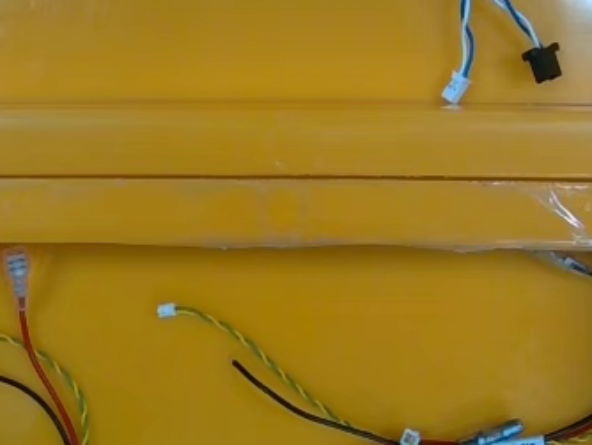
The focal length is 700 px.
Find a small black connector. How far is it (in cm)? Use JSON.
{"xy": [543, 64], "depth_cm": 20.7}
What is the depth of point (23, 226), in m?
0.165
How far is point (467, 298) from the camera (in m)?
0.232
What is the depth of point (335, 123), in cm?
16.0
